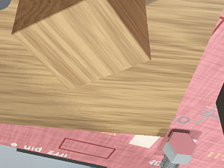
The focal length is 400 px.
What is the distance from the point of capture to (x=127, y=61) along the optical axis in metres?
0.218

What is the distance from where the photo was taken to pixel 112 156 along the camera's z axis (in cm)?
40.9

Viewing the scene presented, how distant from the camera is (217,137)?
38.2 cm

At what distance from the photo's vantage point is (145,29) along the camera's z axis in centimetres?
22.7

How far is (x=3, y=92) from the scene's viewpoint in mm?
325

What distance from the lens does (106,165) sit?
0.424 metres

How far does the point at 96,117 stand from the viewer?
0.353 m

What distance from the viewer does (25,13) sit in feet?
0.676
